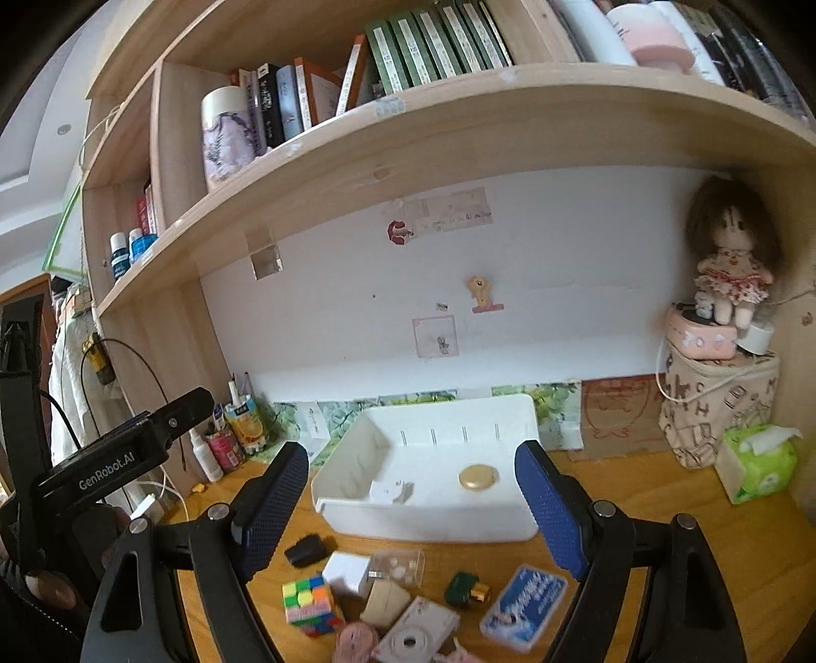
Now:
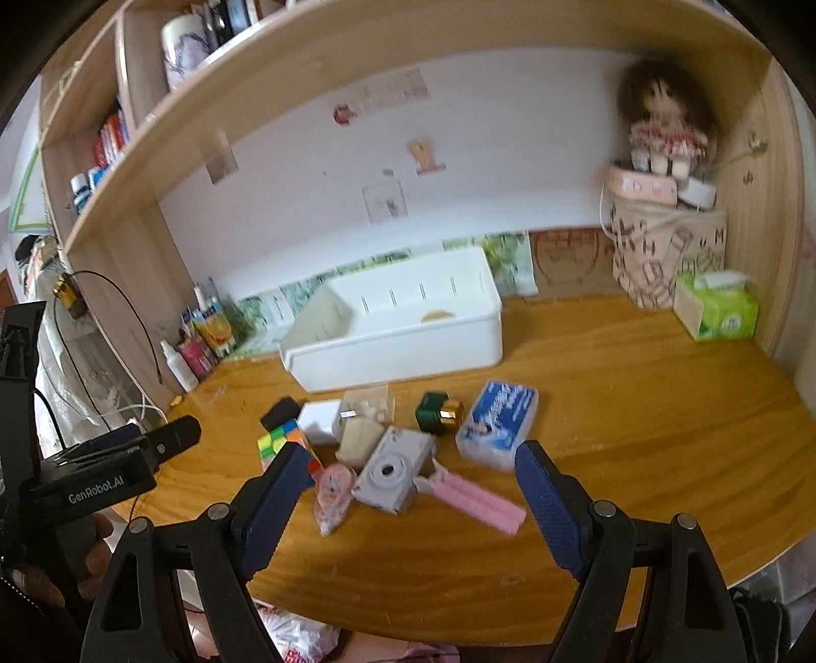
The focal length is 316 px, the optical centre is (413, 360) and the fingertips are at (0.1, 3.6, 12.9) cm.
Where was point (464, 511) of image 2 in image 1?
out of view
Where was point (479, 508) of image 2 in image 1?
out of view
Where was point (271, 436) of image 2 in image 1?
[296, 585]
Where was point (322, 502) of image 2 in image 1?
[341, 656]
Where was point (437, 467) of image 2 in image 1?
[457, 647]
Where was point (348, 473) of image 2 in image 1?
[370, 634]
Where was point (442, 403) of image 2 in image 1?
[472, 586]
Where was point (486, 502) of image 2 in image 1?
out of view
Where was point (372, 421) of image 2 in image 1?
[400, 587]
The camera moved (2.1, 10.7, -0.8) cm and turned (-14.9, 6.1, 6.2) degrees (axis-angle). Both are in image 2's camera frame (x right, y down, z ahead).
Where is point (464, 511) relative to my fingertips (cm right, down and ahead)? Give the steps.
Same point in image 1: out of view, so can't triangulate
Depth: about 24.3 cm
Right of the camera: about 4.3 cm
Down from the camera: about 12.7 cm
Offset = (right, down, depth) - fingertips = (4.3, 12.7, 24.3) - (0.1, 3.6, 12.9) = (4.2, 9.1, 11.4) cm
If I closed now, would that point be between the fingertips? no
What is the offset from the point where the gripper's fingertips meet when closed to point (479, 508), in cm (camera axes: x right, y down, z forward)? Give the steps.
Same point in image 1: out of view, so can't triangulate
Depth: about 23.6 cm
Right of the camera: about 5.5 cm
Down from the camera: about 12.1 cm
Offset = (right, down, depth) - fingertips = (5.5, 12.1, 23.6) - (0.1, 3.6, 12.9) = (5.4, 8.5, 10.7) cm
If I closed now, would that point be between the fingertips? no
